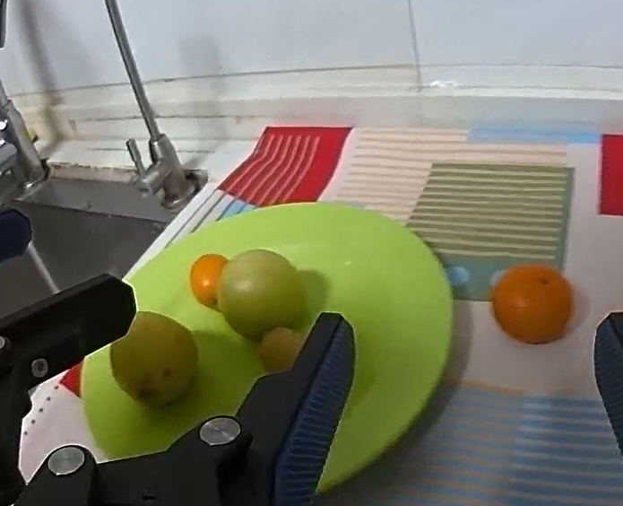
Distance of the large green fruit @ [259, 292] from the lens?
294 millimetres
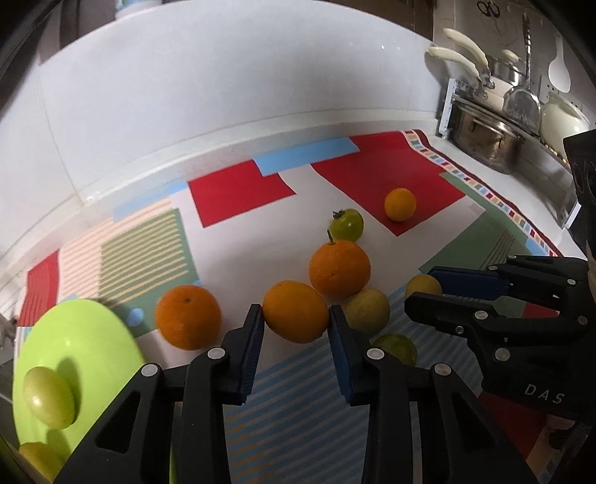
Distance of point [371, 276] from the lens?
169 millimetres
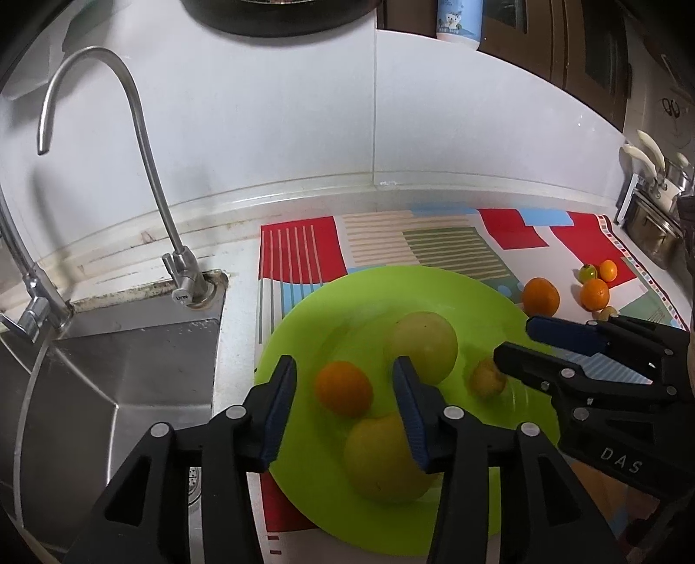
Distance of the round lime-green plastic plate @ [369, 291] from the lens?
219 millimetres
